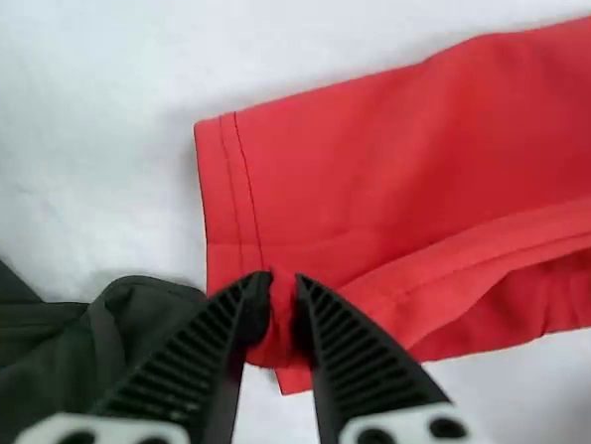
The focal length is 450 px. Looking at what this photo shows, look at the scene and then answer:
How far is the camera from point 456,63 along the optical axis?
191mm

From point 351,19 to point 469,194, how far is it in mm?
94

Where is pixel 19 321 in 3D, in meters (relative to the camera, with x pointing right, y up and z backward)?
(-0.136, -0.049, -0.224)

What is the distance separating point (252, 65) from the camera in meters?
0.208

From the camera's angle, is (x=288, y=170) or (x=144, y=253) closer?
(x=288, y=170)

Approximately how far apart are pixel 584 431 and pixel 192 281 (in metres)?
0.243

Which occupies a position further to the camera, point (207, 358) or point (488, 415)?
point (488, 415)

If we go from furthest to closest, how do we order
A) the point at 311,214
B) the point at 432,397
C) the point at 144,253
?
the point at 144,253 → the point at 311,214 → the point at 432,397

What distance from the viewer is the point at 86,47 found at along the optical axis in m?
0.209

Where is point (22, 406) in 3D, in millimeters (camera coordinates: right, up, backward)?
(-125, -84, -206)

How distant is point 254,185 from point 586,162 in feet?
0.474

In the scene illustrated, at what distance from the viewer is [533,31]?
19.5 centimetres

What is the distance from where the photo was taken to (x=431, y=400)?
81 millimetres

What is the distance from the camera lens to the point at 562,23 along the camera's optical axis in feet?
0.638

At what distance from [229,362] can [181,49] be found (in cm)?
15.9

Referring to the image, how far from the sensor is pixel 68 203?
231 millimetres

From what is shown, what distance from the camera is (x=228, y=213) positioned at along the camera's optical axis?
193mm

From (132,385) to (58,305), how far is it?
17.9 cm

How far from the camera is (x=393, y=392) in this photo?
85mm

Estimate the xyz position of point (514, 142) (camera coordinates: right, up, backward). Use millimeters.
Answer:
(96, 35, -196)

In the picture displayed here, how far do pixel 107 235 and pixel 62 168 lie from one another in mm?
40

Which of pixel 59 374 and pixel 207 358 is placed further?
pixel 59 374

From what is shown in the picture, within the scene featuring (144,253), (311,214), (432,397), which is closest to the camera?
(432,397)
